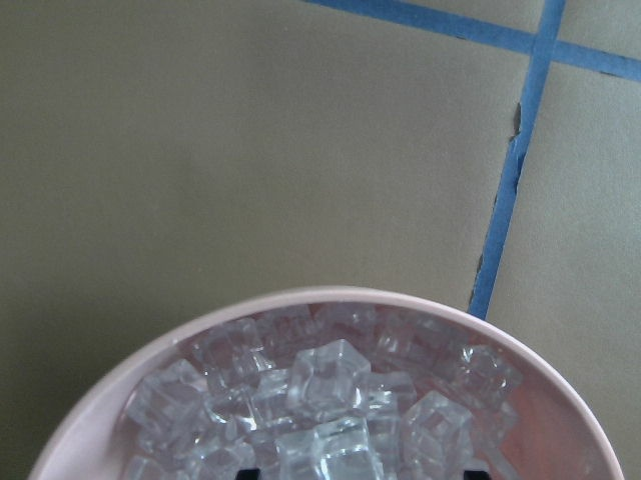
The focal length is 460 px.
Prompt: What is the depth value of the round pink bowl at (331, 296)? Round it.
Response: Roughly 0.13 m.

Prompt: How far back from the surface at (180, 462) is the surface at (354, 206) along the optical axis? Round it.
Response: Roughly 0.04 m.

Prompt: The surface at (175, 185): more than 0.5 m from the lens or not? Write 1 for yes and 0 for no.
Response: 0

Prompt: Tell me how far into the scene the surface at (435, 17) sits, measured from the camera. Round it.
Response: Roughly 0.22 m.

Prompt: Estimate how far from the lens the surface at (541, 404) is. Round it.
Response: Roughly 0.17 m.

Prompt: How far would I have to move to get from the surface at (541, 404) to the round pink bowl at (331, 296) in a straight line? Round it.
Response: Roughly 0.09 m.

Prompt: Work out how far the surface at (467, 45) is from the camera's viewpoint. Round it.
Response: Roughly 0.23 m.

